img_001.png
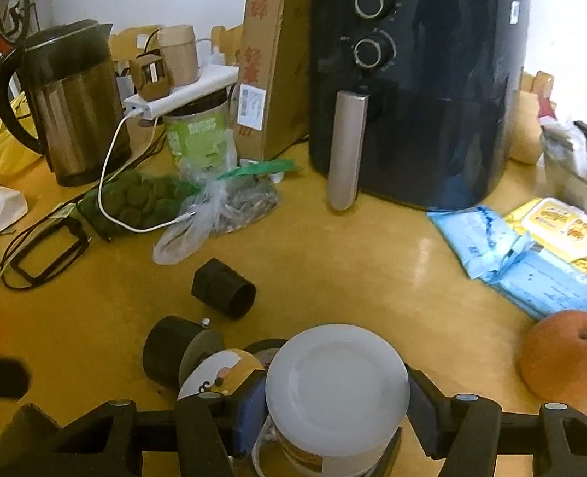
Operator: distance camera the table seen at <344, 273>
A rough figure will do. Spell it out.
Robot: four hundred seventeen millimetres
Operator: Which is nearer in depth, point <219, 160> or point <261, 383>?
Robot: point <261, 383>
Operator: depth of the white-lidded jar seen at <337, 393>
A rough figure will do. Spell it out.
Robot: one hundred twenty-eight millimetres
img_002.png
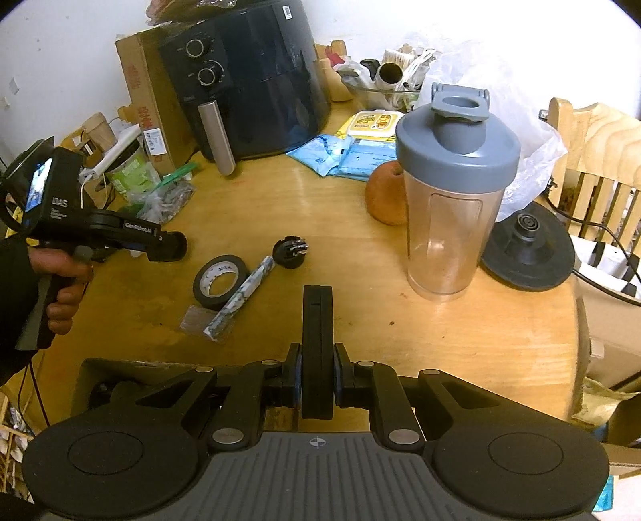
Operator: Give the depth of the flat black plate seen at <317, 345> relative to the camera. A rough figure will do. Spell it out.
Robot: one hundred twenty-four millimetres
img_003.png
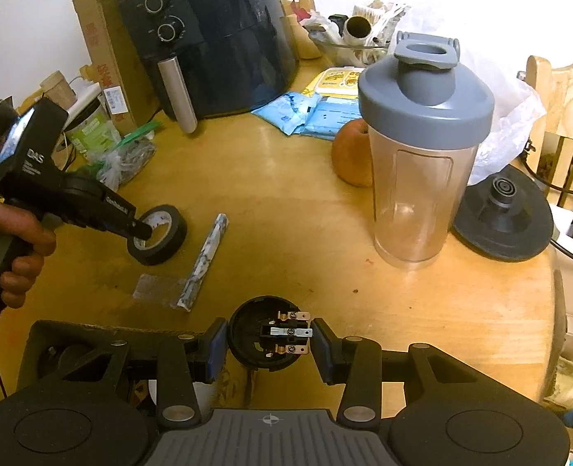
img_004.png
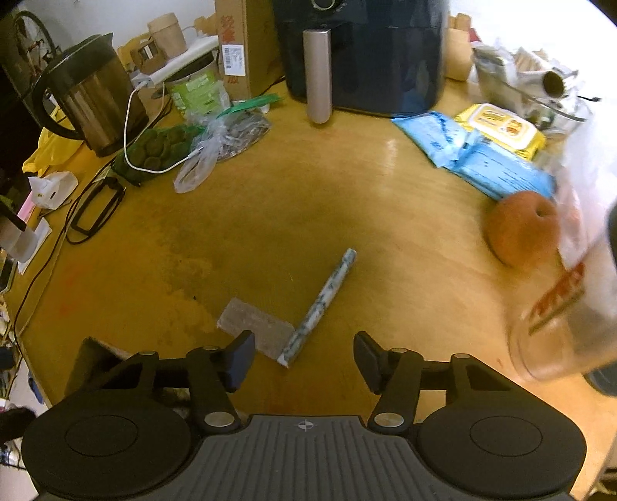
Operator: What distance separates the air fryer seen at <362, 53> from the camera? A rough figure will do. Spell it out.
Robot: two hundred ninety-seven millimetres
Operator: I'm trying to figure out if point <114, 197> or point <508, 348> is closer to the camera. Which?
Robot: point <508, 348>
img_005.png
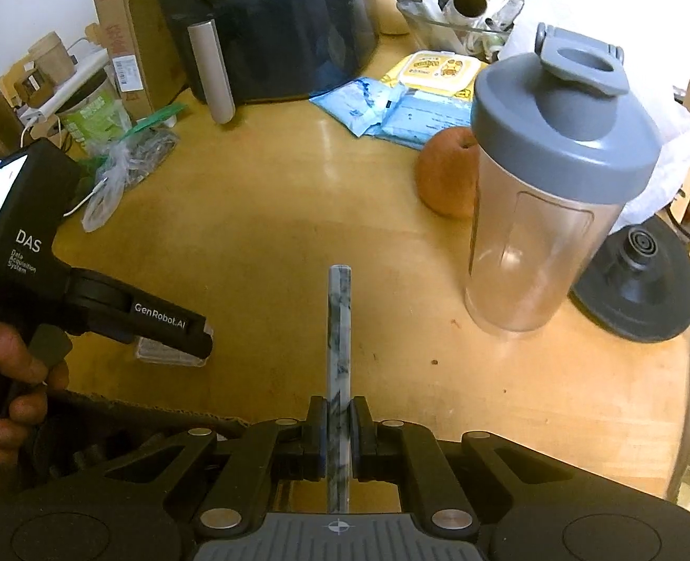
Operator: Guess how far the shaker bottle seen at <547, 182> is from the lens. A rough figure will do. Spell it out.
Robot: one hundred thirty-nine millimetres
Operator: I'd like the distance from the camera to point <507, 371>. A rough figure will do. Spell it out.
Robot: two hundred fifty-five millimetres
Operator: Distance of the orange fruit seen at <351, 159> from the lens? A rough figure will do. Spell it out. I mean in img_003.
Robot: three hundred twenty-one millimetres
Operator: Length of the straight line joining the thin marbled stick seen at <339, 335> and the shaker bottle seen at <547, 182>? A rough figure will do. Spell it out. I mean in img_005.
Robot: one hundred one millimetres
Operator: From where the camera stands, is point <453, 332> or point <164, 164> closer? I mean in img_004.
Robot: point <453, 332>
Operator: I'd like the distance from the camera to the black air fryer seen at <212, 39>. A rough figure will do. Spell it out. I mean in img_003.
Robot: four hundred millimetres
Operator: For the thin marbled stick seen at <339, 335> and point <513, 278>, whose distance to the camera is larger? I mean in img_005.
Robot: point <513, 278>
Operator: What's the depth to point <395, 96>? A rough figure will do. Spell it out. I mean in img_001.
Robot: four hundred fifteen millimetres
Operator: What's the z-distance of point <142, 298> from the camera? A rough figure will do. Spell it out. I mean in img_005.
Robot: one hundred ninety-three millimetres
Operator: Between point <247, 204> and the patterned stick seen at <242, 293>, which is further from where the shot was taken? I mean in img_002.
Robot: point <247, 204>
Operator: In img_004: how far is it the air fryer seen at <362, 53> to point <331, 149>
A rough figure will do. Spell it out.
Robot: one hundred forty-five millimetres
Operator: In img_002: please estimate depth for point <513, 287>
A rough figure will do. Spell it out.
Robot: two hundred eighty-one millimetres
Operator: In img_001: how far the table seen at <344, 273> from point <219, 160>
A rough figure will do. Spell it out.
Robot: two hundred fifty-three millimetres
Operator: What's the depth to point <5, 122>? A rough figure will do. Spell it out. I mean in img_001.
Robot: five hundred forty-two millimetres
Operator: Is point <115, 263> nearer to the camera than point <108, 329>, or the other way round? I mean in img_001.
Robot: point <108, 329>
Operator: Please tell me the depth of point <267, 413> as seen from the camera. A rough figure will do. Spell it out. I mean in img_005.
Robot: two hundred sixty-two millimetres
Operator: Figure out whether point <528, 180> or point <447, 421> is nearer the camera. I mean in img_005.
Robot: point <528, 180>
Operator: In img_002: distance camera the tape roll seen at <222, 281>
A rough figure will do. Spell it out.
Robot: three hundred seventy millimetres
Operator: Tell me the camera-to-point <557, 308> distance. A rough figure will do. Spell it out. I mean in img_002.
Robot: two hundred fifty-three millimetres
